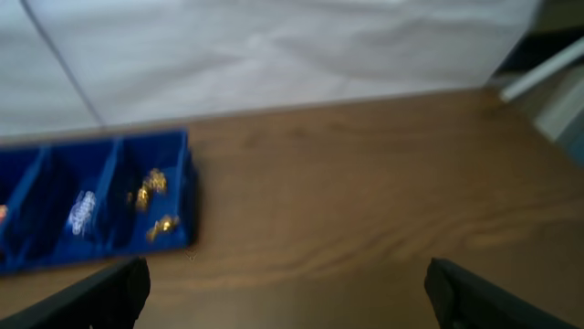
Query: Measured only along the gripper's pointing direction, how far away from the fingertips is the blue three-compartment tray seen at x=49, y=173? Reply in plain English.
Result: Projected onto the approach axis, the distance from the fingertips to the blue three-compartment tray comes to 0.271 m.
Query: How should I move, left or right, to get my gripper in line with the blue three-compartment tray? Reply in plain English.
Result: Measured against the claw, the blue three-compartment tray lies left.
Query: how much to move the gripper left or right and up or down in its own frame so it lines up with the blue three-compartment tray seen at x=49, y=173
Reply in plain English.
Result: The sideways and vertical offset from the gripper's axis to the blue three-compartment tray seen at x=49, y=173 is 0.332 m to the left and 0.124 m down.
